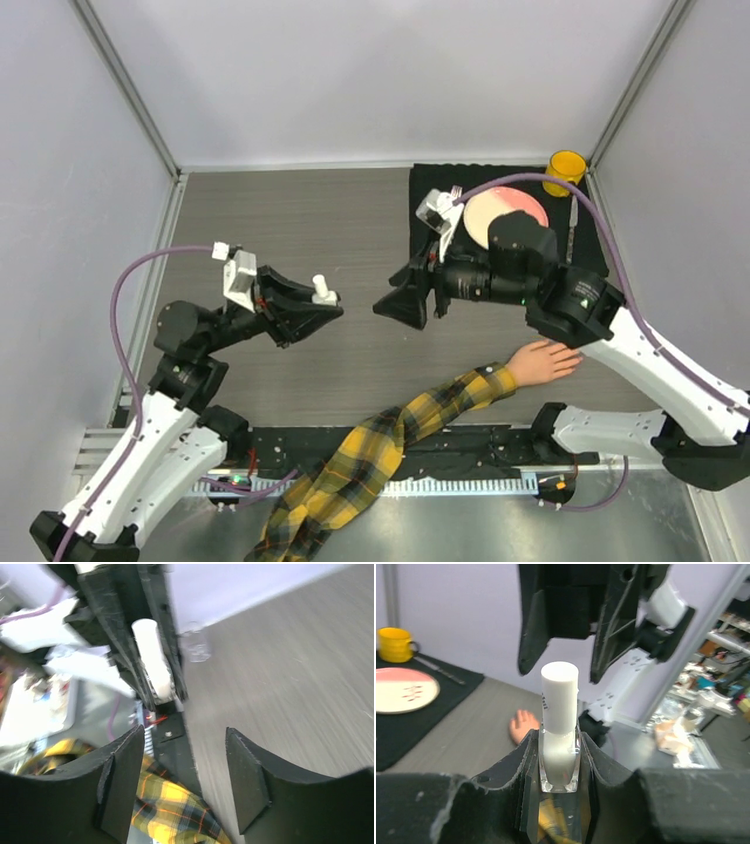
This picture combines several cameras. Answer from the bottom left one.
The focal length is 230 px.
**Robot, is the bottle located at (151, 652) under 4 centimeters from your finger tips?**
No

